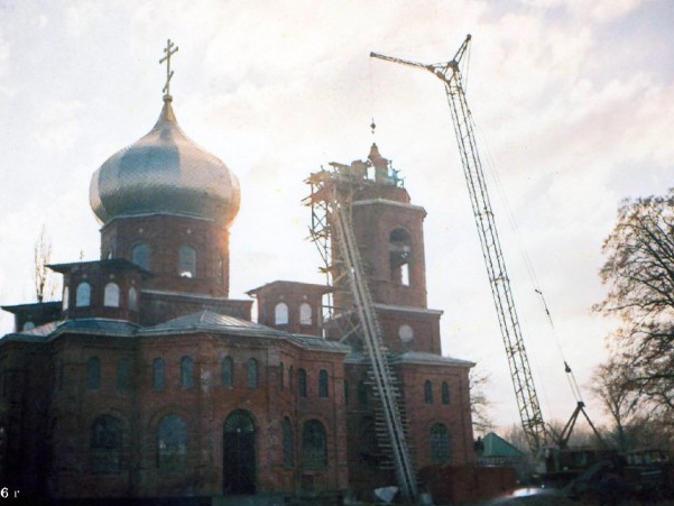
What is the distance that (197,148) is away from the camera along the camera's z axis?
40184 mm

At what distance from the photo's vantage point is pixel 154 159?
3872cm

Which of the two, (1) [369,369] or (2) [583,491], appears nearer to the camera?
(2) [583,491]

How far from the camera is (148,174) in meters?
38.5

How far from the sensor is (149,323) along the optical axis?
120ft

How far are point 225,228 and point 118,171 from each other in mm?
6013

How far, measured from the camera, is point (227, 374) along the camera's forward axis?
105 feet

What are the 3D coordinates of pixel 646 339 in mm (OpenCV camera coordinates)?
(11198, 3125, 29034)

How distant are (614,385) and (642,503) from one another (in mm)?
6769

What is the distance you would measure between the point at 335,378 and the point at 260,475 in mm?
7222

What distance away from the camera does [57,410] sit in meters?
31.1

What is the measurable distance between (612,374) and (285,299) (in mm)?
16197

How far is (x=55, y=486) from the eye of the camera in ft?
97.4

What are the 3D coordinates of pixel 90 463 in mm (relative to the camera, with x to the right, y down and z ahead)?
(-9455, 8079, 30476)

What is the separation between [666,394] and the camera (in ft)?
92.9

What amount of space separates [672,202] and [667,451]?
39.4 ft

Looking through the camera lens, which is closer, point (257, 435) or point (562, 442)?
point (257, 435)

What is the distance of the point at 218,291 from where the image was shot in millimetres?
39521

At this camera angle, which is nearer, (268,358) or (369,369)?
(268,358)

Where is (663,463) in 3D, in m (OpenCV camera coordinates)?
(13.95, 9.02, 34.30)

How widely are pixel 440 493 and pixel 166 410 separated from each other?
1288 centimetres
